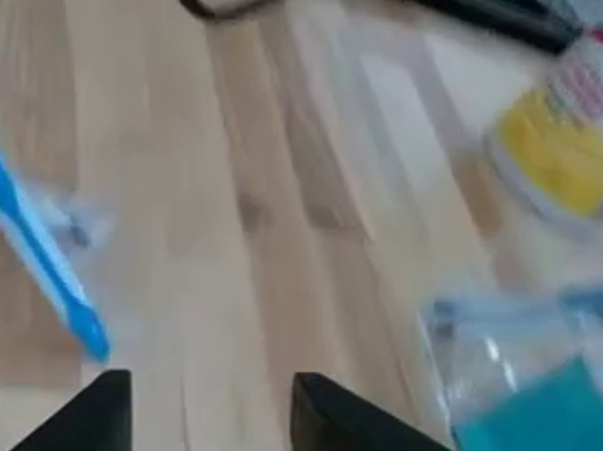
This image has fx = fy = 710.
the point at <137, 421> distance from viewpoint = 263mm
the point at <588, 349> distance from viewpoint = 311mm
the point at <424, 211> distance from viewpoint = 465mm
